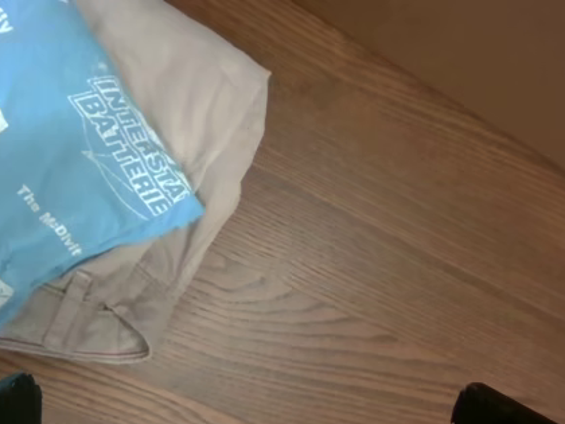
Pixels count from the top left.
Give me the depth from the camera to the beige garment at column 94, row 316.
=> 30.1 cm
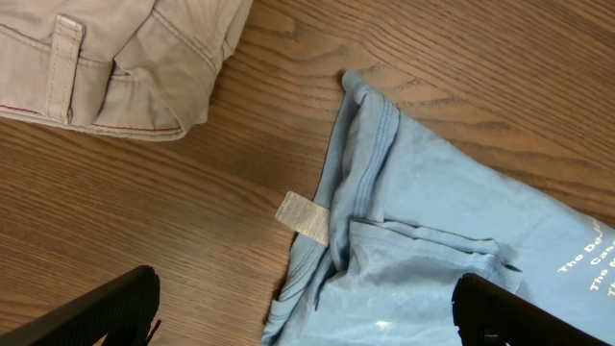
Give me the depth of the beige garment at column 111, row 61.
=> 16.7 cm
